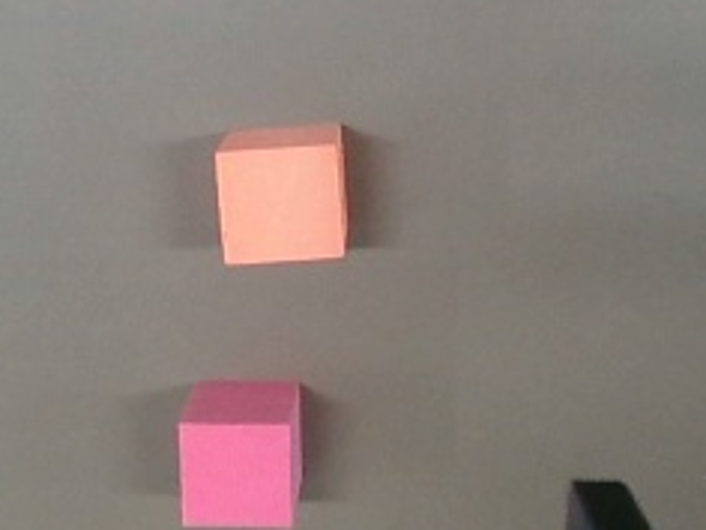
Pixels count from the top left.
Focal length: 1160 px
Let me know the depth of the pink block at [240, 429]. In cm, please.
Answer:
about 61.9 cm
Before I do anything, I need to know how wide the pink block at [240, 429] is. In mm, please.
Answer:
about 64 mm
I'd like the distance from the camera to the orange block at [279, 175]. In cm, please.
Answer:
about 59.1 cm
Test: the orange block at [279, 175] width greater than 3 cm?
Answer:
yep
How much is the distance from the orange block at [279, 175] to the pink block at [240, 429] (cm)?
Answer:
about 14.2 cm
